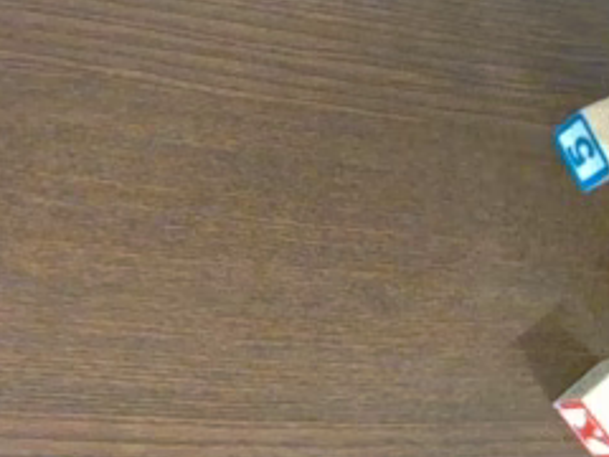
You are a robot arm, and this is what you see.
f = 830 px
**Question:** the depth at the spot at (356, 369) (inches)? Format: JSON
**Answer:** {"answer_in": 13.2}

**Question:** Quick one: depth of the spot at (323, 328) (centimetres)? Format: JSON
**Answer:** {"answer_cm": 33.8}

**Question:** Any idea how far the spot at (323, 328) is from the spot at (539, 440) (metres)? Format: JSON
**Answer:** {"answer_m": 0.101}

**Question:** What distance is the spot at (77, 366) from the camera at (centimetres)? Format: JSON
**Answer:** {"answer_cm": 32.3}

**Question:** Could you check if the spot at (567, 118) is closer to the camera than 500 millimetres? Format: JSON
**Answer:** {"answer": true}

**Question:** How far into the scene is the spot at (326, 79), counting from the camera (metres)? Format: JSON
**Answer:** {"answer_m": 0.368}

